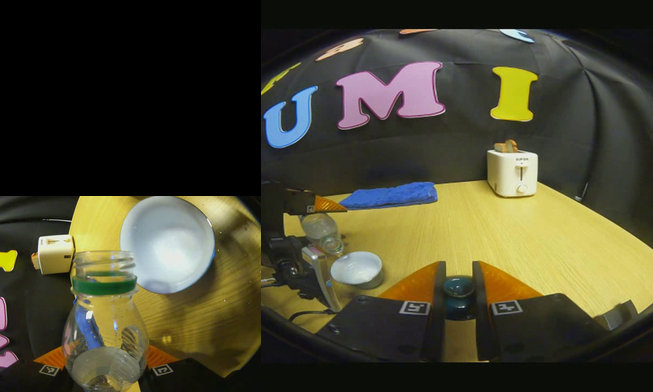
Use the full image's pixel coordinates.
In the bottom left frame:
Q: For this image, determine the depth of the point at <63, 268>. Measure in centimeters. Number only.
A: 43.0
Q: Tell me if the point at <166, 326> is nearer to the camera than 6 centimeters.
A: no
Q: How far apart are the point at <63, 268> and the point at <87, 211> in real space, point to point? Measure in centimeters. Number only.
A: 29.5
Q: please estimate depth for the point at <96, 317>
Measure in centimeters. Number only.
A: 7.3
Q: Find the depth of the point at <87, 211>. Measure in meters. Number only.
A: 0.273
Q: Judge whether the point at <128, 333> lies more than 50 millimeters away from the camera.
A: yes
